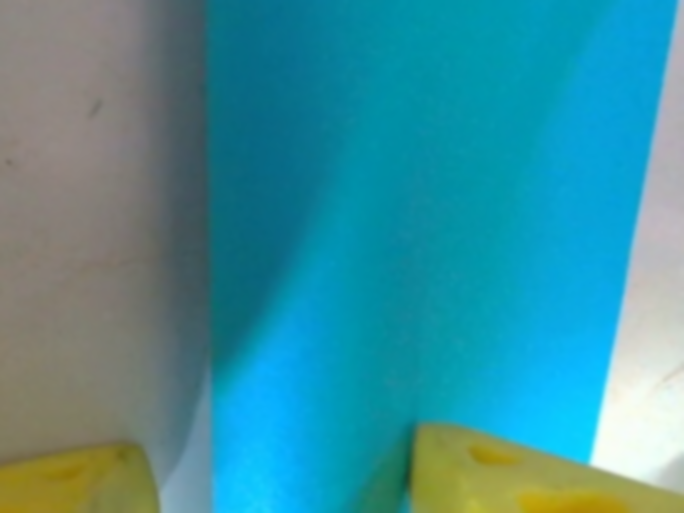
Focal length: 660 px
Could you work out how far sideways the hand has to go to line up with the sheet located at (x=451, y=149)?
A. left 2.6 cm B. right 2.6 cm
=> B. right 2.6 cm
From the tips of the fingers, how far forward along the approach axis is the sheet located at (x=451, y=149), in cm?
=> 1.7 cm
